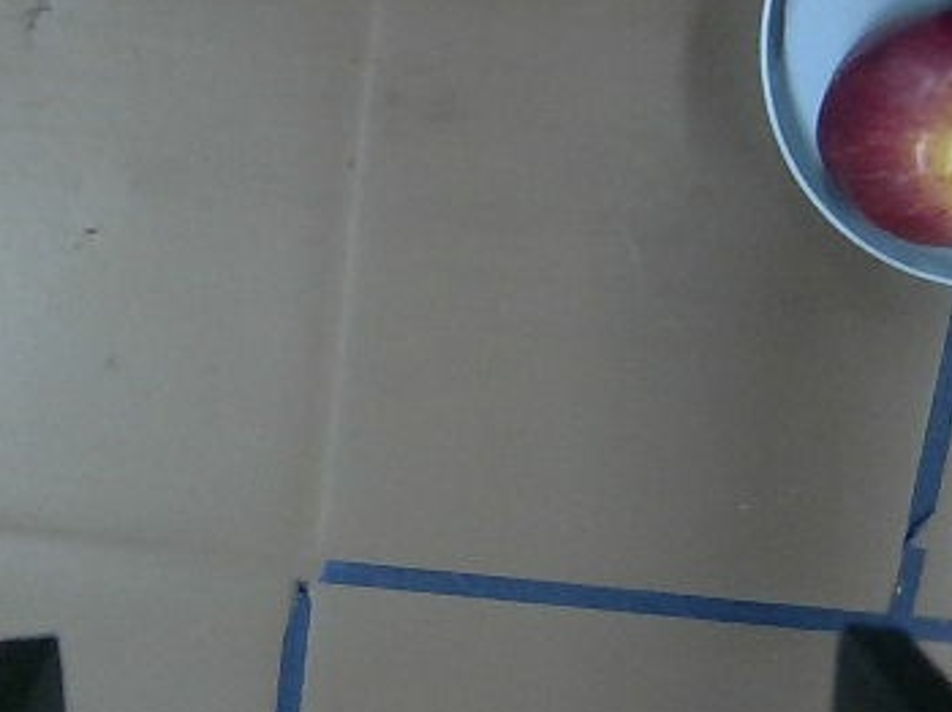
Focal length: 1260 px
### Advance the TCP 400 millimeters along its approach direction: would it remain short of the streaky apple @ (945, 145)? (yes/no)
no

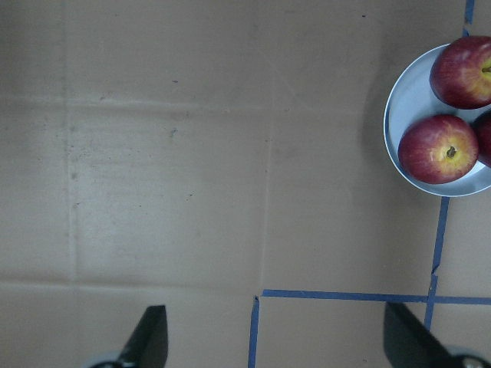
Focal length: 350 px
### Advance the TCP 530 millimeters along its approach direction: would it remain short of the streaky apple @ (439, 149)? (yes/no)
no

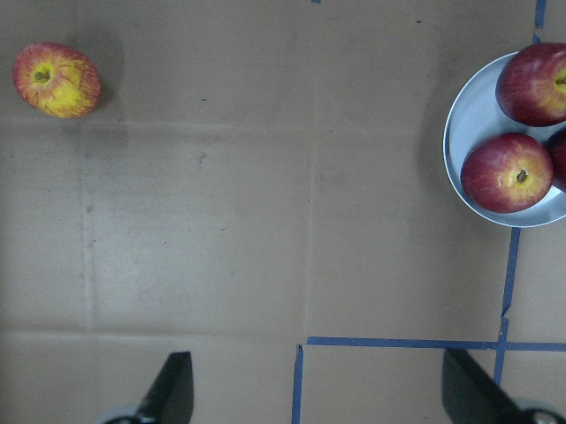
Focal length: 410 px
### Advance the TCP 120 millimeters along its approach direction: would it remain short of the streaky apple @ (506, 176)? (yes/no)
yes

